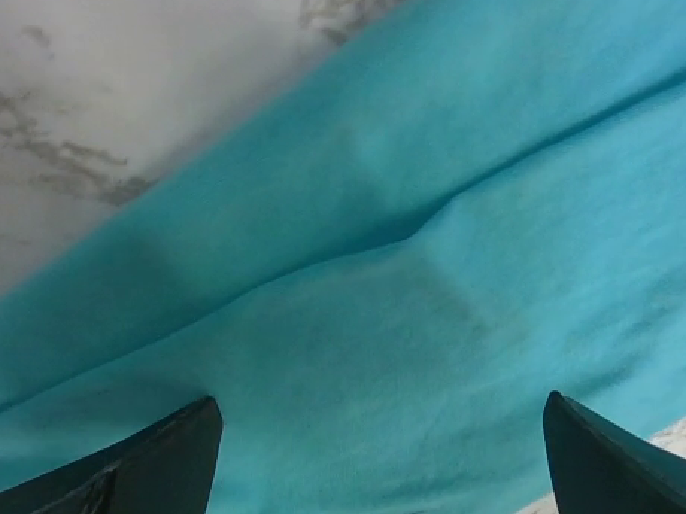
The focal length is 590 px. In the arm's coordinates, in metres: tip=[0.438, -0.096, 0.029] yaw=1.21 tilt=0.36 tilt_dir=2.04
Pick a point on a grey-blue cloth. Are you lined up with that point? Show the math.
Grey-blue cloth: at (576, 186)
Where the gripper would land: (367, 381)
Gap right in the picture ≈ 0.053 m
Gap up in the picture ≈ 0.050 m
Picture right, in the arm's axes = (cos(yaw), sin(yaw)) = (cos(1.21), sin(1.21)) = (0.353, 0.936)
Picture up, in the arm's axes = (-sin(yaw), cos(yaw)) = (-0.936, 0.353)
Move = gap right × picture right + gap up × picture up = 0.053 × (0.353, 0.936) + 0.050 × (-0.936, 0.353) = (-0.028, 0.067) m
New position = tip + move = (0.438, -0.096) + (-0.028, 0.067) = (0.410, -0.029) m
Distance to move = √((-0.028)² + 0.067²) = 0.073 m
Lined up (within 0.02 m)? 0.073 ≥ 0.02, so no
